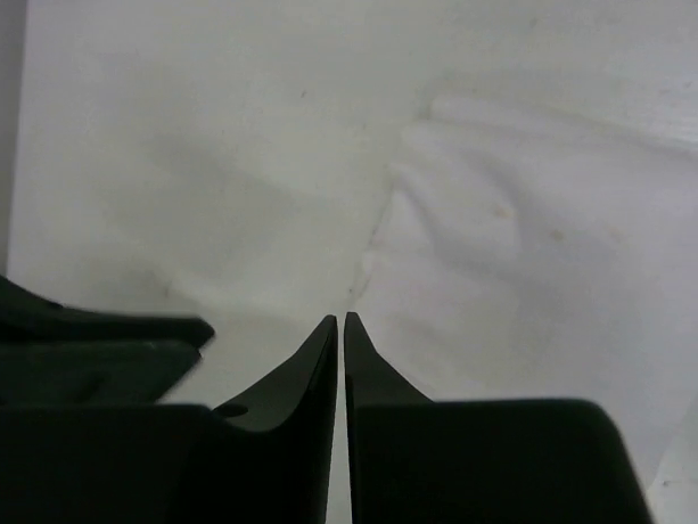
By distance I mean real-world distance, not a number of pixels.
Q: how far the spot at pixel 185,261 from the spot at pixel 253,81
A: 153 millimeters
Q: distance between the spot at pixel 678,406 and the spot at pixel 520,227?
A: 112 millimeters
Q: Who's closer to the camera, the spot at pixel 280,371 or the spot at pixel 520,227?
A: the spot at pixel 280,371
